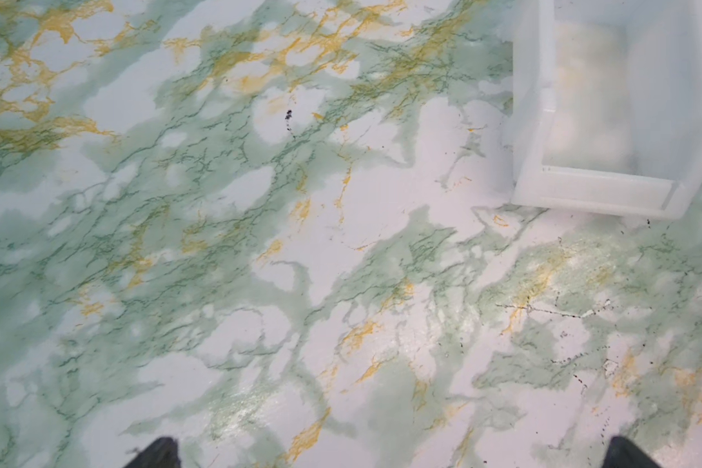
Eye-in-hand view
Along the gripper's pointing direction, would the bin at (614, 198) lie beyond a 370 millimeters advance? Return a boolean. False
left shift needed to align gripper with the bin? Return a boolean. False
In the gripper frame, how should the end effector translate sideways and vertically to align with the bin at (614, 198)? Right by 159 millimeters, down by 37 millimeters
